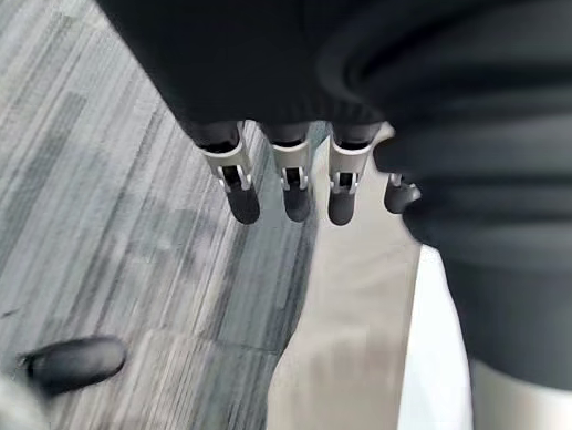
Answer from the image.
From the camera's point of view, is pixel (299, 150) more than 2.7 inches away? yes
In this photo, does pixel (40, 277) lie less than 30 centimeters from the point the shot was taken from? no
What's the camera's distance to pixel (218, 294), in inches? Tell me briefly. The depth of pixel (218, 294) is 21.8 inches.
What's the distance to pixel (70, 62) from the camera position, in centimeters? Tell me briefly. In camera coordinates, pixel (70, 62) has a depth of 57.2 centimeters.
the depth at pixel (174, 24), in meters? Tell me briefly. Pixel (174, 24) has a depth from the camera of 0.066 meters.
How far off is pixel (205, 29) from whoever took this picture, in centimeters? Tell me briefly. The distance from the camera to pixel (205, 29) is 6.6 centimeters.
